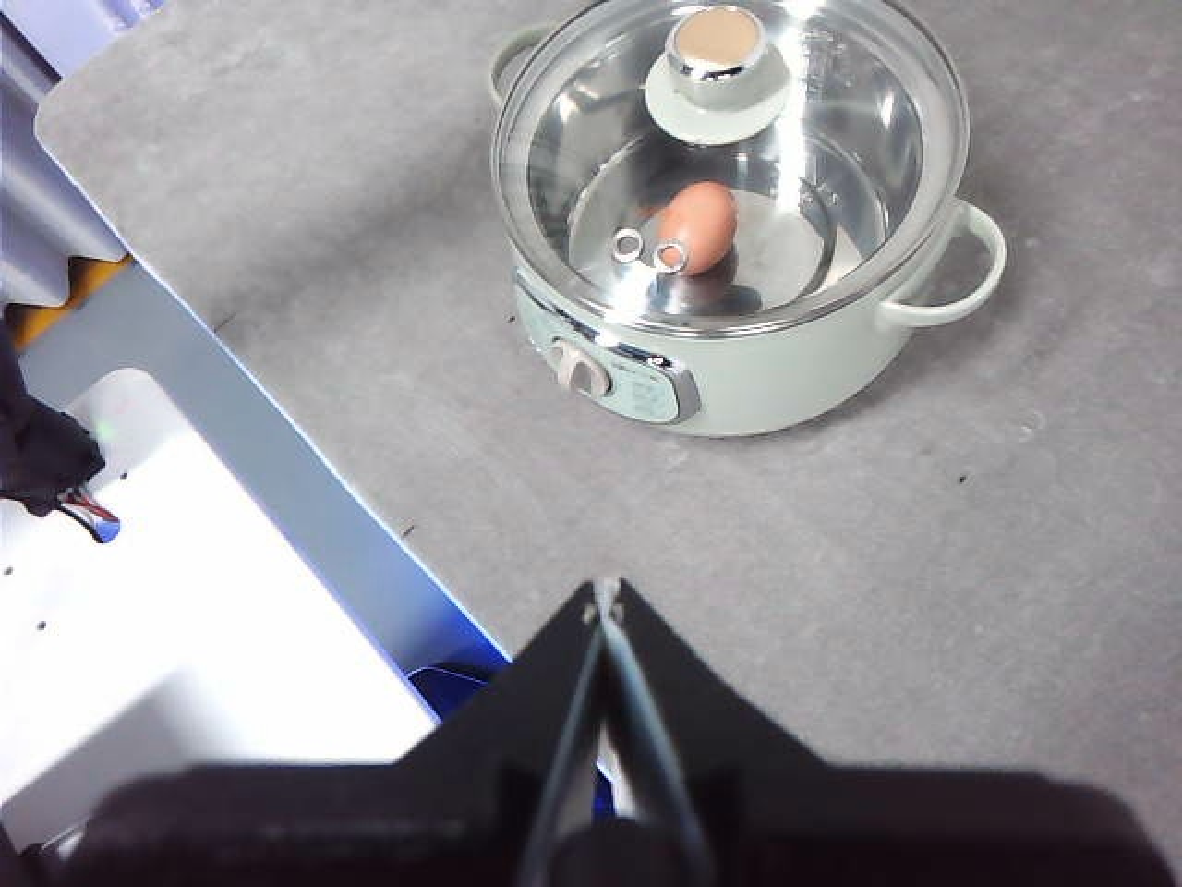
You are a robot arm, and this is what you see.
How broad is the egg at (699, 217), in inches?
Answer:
1.7
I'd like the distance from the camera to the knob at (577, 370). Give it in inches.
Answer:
17.0
